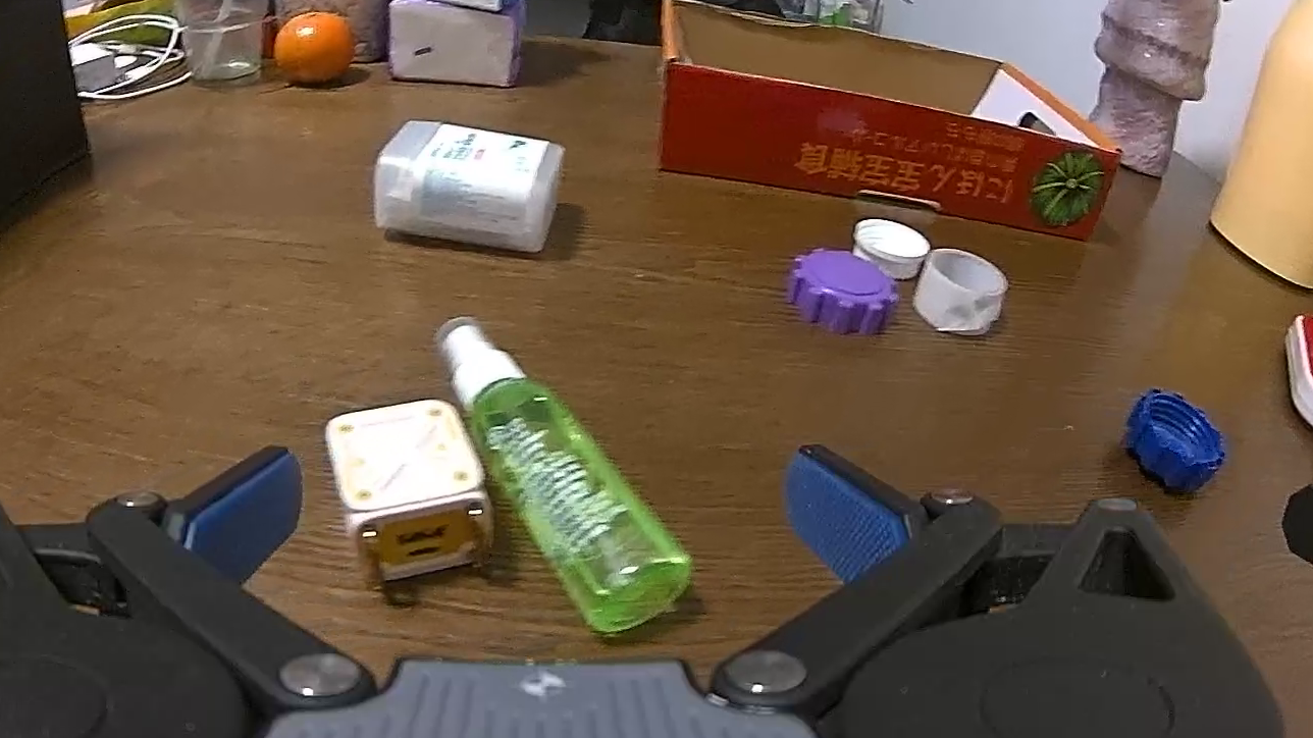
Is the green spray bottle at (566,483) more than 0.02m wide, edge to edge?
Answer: yes
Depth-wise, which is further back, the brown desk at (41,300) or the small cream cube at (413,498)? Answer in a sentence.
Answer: Of the brown desk at (41,300) and the small cream cube at (413,498), the one with the larger depth is the brown desk.
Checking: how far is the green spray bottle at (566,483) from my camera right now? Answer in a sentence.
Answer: The camera's distance to the green spray bottle at (566,483) comes out to 0.207m.
